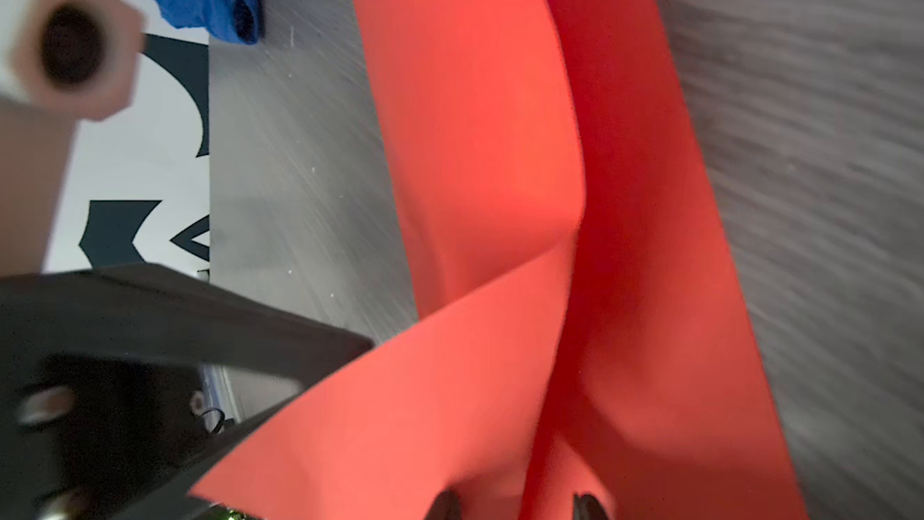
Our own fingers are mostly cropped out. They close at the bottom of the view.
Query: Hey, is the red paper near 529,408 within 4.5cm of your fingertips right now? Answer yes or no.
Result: Yes.
